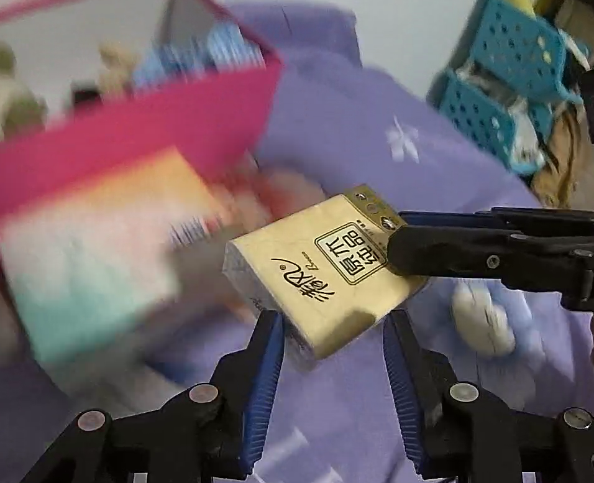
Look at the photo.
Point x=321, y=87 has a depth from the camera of 0.404 metres.
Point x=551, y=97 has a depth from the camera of 0.618 metres.
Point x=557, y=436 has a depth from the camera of 0.058 metres.
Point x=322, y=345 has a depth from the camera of 0.119 metres.
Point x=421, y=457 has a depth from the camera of 0.065 metres.
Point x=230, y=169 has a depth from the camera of 0.287 metres.
